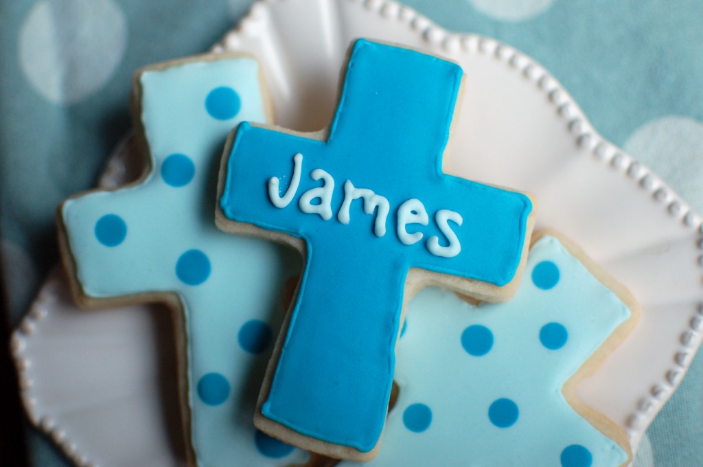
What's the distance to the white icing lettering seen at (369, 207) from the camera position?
~226 mm
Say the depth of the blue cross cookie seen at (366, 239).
~225 mm
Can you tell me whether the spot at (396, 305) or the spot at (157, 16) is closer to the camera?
The spot at (396, 305)
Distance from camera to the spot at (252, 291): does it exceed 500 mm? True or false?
False
